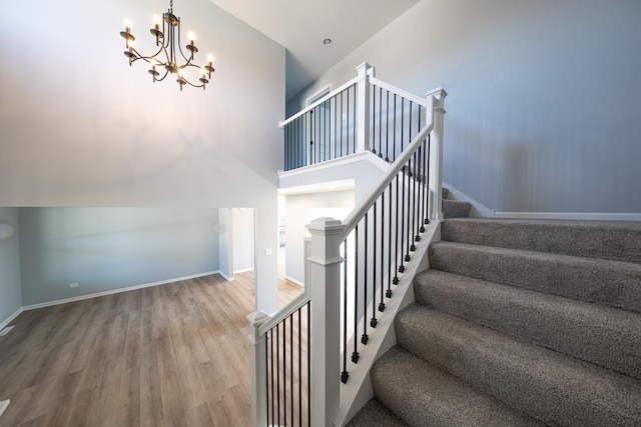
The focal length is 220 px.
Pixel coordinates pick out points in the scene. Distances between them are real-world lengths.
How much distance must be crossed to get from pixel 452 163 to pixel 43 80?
16.6ft

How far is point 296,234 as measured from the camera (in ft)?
19.8

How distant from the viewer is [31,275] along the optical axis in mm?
4512

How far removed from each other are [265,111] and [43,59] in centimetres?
271

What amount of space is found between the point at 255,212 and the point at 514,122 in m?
3.91

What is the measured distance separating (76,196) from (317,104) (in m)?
3.34

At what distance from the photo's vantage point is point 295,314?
4.72 m

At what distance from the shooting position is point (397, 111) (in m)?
3.50

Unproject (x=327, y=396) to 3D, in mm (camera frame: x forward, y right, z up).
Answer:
(1062, 32, -887)

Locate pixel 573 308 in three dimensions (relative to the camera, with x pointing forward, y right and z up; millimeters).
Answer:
(1014, 1169, -440)

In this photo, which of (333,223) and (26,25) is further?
(26,25)

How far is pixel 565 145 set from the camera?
7.23 ft

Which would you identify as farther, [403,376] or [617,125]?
[617,125]

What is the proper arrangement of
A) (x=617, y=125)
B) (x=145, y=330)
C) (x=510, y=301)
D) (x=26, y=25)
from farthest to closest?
(x=145, y=330) → (x=26, y=25) → (x=617, y=125) → (x=510, y=301)

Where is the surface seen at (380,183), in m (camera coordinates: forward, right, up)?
(1.39, 0.38, 0.19)

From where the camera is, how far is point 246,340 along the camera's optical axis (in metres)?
3.59

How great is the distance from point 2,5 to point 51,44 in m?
0.42

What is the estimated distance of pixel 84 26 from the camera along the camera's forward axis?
2703 mm

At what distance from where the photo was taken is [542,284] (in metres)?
1.22

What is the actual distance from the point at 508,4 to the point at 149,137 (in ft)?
15.7

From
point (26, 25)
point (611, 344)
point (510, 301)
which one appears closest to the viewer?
point (611, 344)

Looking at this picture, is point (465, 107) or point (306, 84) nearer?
point (465, 107)

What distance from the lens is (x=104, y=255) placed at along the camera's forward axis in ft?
17.3
